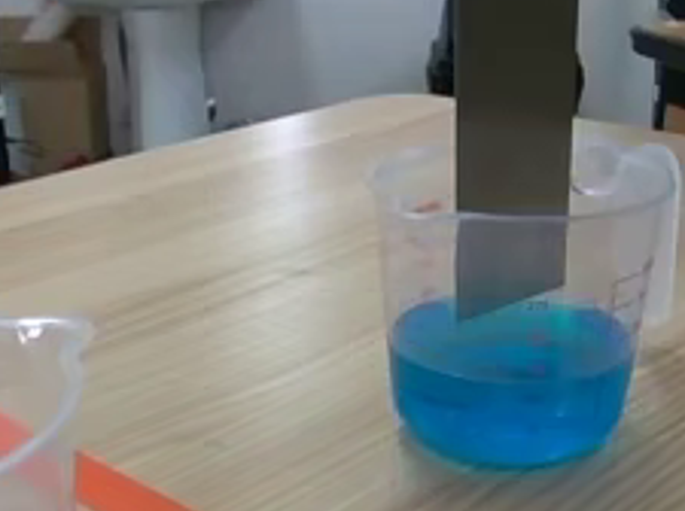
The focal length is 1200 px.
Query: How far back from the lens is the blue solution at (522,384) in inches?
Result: 14.0 in
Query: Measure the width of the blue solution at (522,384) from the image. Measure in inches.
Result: 2.9 in
